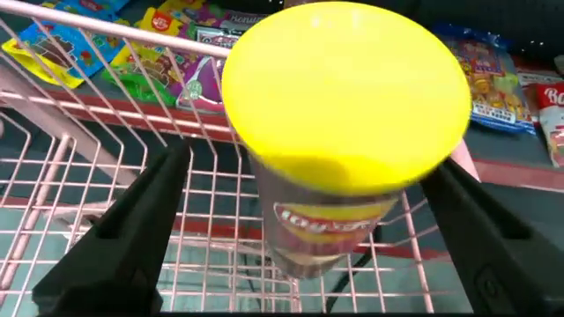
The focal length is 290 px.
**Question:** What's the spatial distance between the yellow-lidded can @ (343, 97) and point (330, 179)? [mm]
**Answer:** 24

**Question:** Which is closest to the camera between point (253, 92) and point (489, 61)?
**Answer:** point (253, 92)

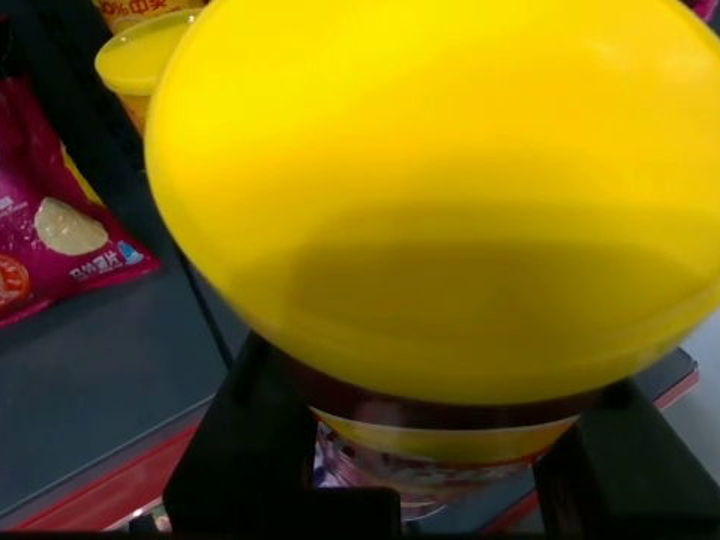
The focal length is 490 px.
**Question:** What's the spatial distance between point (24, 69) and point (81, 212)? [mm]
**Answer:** 121

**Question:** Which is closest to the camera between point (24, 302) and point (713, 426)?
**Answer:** point (24, 302)

